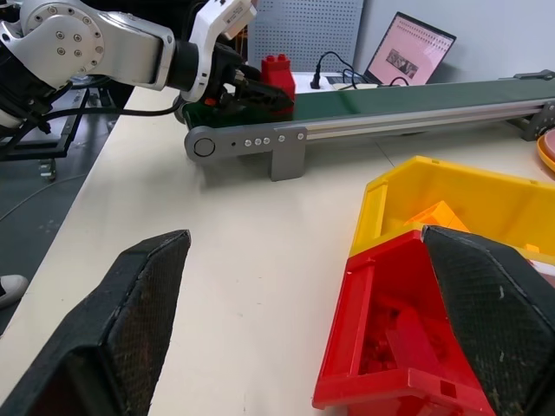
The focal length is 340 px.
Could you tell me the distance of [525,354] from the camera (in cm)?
6.1

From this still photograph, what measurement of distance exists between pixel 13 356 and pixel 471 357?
0.958ft

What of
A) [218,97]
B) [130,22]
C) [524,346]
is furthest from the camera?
[218,97]

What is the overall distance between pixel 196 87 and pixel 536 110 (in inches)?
22.65

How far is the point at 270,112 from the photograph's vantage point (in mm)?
405

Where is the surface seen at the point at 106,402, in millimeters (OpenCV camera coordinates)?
(-28, 33, 57)

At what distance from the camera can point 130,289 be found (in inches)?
2.56

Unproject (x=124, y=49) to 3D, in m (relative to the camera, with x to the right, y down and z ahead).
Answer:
(-0.131, -0.140, 0.299)

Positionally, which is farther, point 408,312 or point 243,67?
point 243,67

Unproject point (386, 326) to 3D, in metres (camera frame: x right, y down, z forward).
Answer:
(0.081, 0.085, 0.244)

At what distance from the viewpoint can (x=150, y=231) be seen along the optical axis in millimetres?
345

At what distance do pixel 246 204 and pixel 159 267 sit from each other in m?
0.311

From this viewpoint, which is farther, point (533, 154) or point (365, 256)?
point (533, 154)

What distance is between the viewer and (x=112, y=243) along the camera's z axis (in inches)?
12.98

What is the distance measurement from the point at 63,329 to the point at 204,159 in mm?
325

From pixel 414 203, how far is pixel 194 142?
0.782ft

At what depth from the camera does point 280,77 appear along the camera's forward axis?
0.406 metres

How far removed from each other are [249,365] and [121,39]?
28.7cm

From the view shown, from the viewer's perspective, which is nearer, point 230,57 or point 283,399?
point 283,399

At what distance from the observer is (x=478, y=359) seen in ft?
0.243

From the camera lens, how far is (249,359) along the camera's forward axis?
0.250m

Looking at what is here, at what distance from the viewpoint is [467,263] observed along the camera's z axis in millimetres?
80

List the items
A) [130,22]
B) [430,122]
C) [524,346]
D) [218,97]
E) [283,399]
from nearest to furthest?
[524,346], [283,399], [130,22], [218,97], [430,122]
